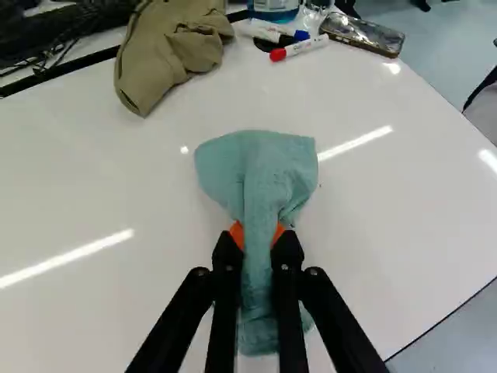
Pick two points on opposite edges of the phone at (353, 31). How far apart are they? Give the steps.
Real size: about 16.1 cm
Endpoints: (323, 22), (402, 46)
Size in the image = sqrt((402 - 323)^2 + (46 - 22)^2) = 83 px
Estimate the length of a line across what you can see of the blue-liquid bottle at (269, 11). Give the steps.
Real size: about 10.2 cm
Endpoints: (248, 11), (297, 11)
Size in the image = 297 - 248 = 49 px
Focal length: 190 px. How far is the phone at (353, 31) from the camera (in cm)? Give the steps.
Depth = focal length * real size / size in the image = 190 * 16.1 / 83 = 36.9 cm
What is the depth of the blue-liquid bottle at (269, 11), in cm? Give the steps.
Depth = focal length * real size / size in the image = 190 * 10.2 / 49 = 39.6 cm
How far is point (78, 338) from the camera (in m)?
0.184
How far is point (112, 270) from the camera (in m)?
0.210
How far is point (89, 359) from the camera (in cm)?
17.7
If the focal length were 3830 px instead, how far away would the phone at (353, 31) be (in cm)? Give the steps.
Depth = focal length * real size / size in the image = 3830 * 16.1 / 83 = 742.9 cm
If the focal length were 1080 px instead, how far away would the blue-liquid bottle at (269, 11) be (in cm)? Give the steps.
Depth = focal length * real size / size in the image = 1080 * 10.2 / 49 = 224.8 cm
